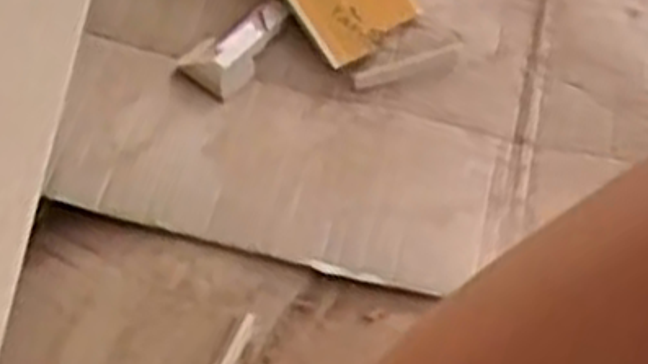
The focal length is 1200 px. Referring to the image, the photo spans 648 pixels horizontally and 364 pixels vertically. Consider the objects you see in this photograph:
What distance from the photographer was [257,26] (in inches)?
25.08

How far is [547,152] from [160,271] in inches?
8.23

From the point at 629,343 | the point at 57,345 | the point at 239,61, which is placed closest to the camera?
the point at 629,343

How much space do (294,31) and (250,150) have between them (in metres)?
0.075

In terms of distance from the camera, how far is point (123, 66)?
63.1 cm

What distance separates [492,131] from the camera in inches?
24.89

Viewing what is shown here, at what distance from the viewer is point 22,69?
0.604m

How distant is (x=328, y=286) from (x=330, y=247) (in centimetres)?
1.9

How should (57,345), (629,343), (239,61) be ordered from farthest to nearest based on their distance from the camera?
(239,61), (57,345), (629,343)

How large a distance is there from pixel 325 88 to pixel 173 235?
0.117 meters

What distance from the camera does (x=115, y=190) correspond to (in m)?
0.587

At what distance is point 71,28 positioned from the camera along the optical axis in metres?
0.625

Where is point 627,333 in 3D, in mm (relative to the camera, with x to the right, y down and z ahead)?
(64, 32, 255)

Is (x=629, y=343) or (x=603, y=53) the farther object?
(x=603, y=53)

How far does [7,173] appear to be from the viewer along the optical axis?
0.573 m

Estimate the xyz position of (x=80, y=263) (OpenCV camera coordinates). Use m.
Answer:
(-0.117, 0.039, 0.581)

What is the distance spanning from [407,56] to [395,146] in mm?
55

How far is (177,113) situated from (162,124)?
0.011m

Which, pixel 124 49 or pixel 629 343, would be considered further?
pixel 124 49

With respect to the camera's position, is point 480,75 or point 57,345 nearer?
point 57,345

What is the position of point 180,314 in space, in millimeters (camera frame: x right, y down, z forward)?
(-68, 62, 573)

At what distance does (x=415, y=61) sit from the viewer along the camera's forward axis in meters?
0.642

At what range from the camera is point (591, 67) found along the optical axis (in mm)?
653
